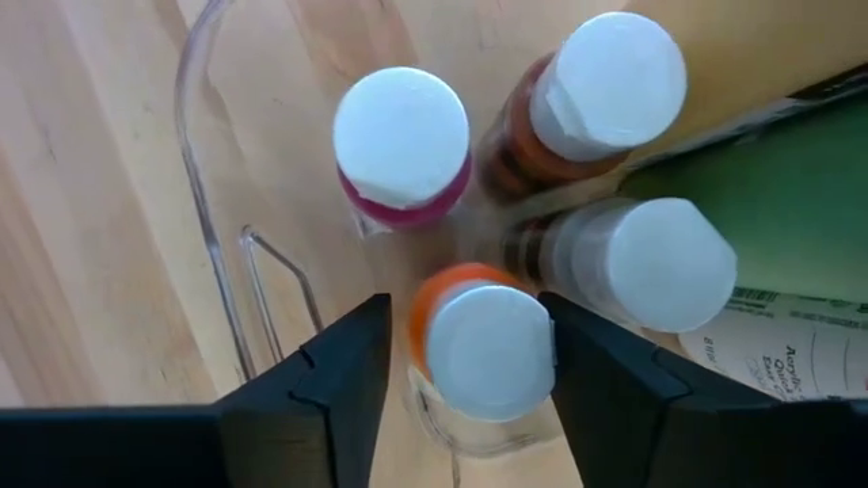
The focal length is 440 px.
**Question:** What's the planar correction from the current tool axis to the green bottle label located at (768, 216)?
**Answer:** 7.2 cm right; 2.4 cm up.

**Question:** The green bottle label located at (768, 216): how far in front of the fingers, along the direction the hand points?
**Answer:** Approximately 0.6 cm.

